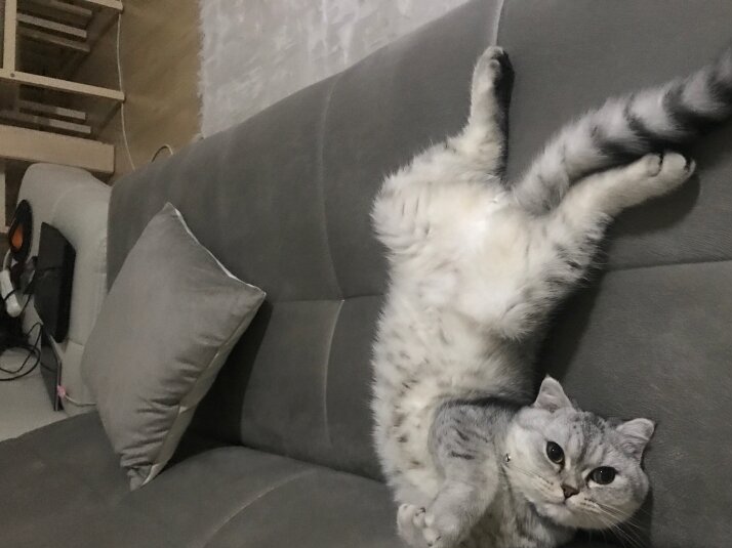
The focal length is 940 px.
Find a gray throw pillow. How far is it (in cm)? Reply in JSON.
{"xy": [162, 341], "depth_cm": 135.9}
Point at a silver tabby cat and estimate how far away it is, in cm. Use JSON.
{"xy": [499, 308], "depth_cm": 105.6}
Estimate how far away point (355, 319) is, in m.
1.29
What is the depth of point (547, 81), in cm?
105.3
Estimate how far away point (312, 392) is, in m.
1.34
